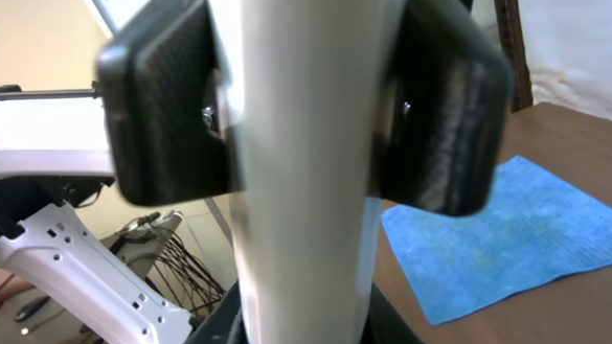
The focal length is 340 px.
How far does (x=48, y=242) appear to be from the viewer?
1.016 ft

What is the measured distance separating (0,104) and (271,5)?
35.2 cm

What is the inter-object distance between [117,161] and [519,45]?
1.031m

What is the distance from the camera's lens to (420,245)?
0.591m

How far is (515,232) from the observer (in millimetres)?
527

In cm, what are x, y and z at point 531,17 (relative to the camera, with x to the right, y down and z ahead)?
(51.5, -35.3, 78.0)

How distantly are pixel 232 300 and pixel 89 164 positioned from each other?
9.09 inches

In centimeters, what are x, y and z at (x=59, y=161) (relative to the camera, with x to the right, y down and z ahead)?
(-18.5, -0.8, 25.2)

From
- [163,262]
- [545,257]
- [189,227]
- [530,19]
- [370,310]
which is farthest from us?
[189,227]

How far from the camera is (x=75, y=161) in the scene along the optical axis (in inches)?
9.88

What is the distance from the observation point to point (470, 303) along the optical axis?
0.455 m

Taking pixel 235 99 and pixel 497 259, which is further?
pixel 497 259

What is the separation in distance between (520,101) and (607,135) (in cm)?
30.6

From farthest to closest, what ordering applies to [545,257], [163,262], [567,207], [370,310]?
1. [163,262]
2. [567,207]
3. [545,257]
4. [370,310]

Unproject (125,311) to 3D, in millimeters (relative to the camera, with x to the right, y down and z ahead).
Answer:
(-179, 138, 335)

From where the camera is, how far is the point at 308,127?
48mm

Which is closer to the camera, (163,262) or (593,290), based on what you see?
(593,290)

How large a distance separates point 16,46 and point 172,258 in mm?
889

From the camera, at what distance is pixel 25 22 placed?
110.5cm

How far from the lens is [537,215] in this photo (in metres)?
0.537

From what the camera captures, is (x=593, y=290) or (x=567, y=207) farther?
(x=567, y=207)

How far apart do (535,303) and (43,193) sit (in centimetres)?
55.8

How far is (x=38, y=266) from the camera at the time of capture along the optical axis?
0.307 m
